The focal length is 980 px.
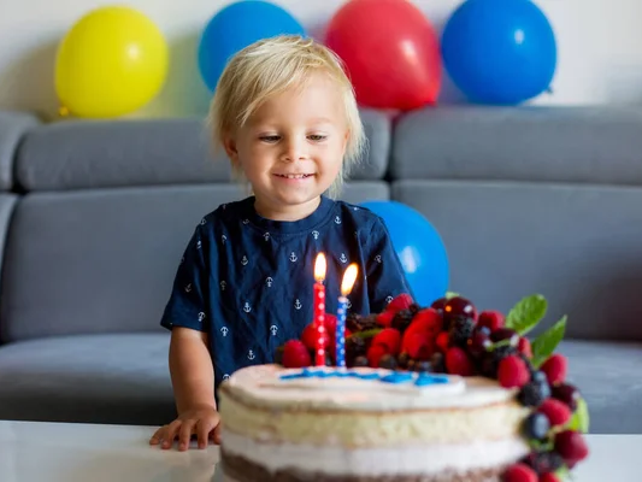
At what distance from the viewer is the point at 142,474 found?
105 centimetres

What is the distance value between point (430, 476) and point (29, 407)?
1.43 m

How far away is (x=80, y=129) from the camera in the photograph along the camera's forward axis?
2.90m

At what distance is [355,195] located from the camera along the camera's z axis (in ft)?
8.66

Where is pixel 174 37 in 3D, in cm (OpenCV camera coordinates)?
(-49, -68, 326)

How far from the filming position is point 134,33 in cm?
298

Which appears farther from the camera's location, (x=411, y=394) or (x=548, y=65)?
(x=548, y=65)

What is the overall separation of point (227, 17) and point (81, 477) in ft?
6.81

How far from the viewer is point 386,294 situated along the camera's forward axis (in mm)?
1586

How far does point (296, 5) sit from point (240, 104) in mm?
1788

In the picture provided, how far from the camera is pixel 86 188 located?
2.88 m

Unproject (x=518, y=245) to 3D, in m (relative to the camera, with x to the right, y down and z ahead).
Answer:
(0.52, 0.01, 2.59)

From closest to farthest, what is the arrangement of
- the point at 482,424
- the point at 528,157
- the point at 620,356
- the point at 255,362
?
1. the point at 482,424
2. the point at 255,362
3. the point at 620,356
4. the point at 528,157

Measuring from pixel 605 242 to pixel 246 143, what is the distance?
139 cm

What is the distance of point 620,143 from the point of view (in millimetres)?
2653

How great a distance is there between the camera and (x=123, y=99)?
3.02 meters

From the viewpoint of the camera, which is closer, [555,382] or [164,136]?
[555,382]

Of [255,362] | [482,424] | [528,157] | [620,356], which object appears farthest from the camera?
[528,157]

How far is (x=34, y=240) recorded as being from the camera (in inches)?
109

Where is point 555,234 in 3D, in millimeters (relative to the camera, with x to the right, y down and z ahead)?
(619, -17, 2592)

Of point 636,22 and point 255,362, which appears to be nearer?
point 255,362

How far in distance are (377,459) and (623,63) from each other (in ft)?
8.51

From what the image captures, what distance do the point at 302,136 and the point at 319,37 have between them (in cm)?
181
